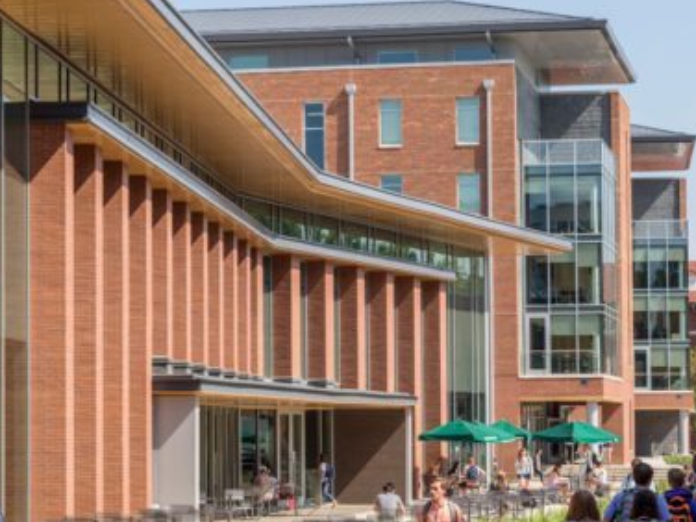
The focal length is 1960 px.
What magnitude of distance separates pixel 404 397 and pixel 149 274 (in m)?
18.8

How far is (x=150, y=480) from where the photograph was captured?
34.3m

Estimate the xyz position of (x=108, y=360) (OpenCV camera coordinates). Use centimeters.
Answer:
(-407, 168, 3332)

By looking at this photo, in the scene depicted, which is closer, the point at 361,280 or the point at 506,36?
the point at 361,280

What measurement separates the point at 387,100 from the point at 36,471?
148ft

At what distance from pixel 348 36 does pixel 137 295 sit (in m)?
40.0

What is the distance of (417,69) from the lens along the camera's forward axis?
240ft

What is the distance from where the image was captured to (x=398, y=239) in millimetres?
60678

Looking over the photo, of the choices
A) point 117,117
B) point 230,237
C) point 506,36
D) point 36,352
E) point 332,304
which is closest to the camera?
point 36,352

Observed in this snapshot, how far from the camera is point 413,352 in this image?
59.8 meters

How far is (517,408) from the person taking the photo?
7341cm

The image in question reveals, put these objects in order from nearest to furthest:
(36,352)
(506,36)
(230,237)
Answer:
(36,352), (230,237), (506,36)

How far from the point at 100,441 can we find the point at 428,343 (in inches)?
1219

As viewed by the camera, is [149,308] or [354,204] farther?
[354,204]

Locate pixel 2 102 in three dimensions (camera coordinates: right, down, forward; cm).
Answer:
(-508, -233, 2890)

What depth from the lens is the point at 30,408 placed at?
2979 cm

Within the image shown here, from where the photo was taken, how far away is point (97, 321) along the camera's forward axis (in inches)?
1242

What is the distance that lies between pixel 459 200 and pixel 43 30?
144 ft

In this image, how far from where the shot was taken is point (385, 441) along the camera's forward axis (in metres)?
54.5

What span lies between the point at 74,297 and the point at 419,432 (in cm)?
3119

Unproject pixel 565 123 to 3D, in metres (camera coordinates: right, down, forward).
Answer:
(8.81, -5.59, 79.16)

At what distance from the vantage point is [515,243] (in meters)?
64.5

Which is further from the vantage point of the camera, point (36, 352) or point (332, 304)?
point (332, 304)
